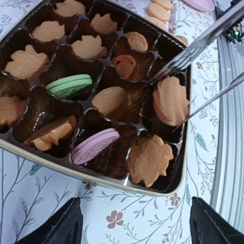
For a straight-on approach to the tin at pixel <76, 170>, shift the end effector 0.038 meters to the left and 0.014 meters up.
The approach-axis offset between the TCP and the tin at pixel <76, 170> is 0.017 meters.
